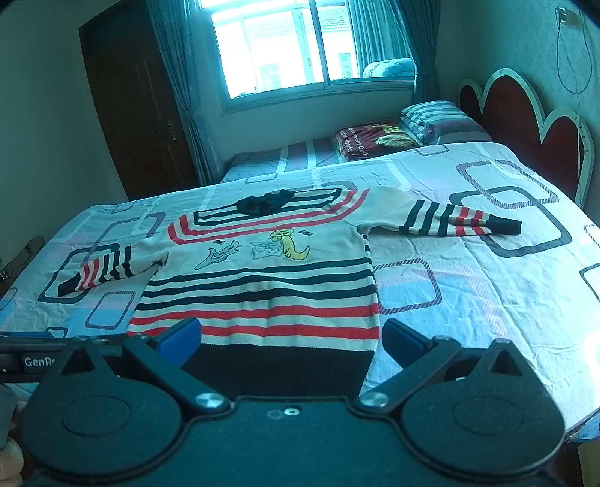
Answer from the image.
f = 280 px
Query: Answer this for the image: the surface at <131, 345> closer to the camera than the surface at <243, 92>?
Result: Yes.
Query: How far does the camera sit from the surface at <92, 117>, in m? No need to be exact.
Result: 1.9
Query: quick q: the surface at <119, 139> under 4.7 m from the cam?
Result: Yes.
Query: From where this photo was taken, how far away is the surface at <314, 85>, in m? No need to be exact.
Result: 1.9
Query: What's the distance to the surface at <104, 66> from the camera position, in m? No need to be exact.
Result: 1.6
Query: From this vantage point, how far off is the surface at <62, 278>, in m? No need to be exact.
Result: 0.6
Query: If you measured straight from the surface at <131, 345> to the surface at <62, 278> with a ruler, what would you get, in m? No need to be exact.
Result: 0.8
